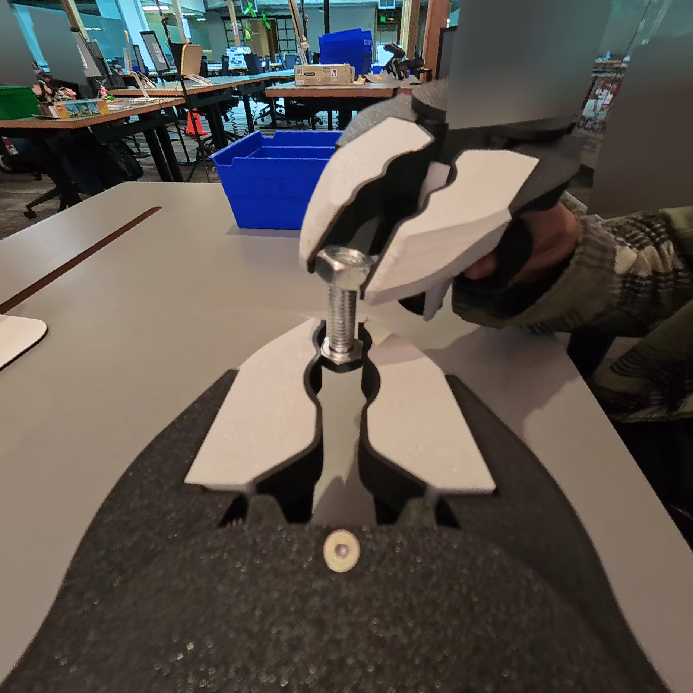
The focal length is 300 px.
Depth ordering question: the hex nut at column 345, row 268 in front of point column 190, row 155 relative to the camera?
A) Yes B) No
A)
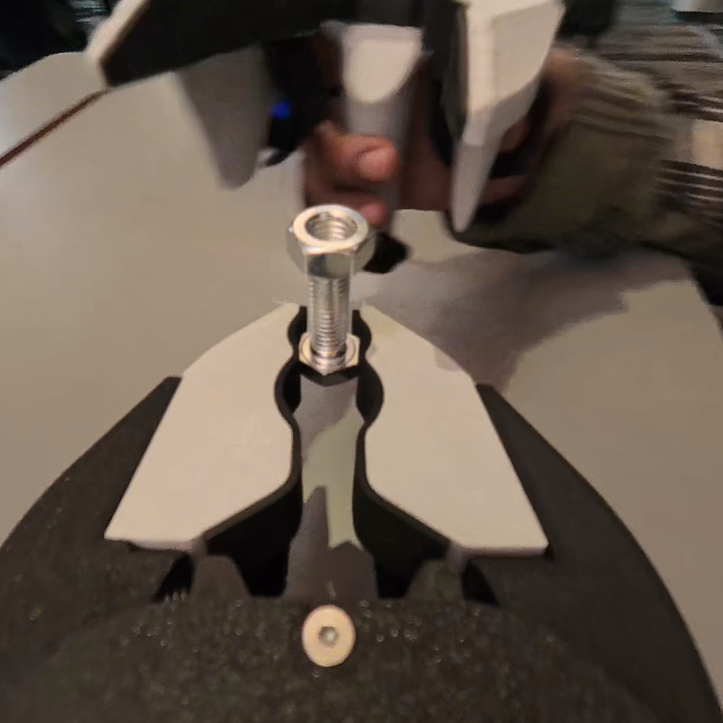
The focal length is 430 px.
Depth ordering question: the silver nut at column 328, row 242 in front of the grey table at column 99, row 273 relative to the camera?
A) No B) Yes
B)
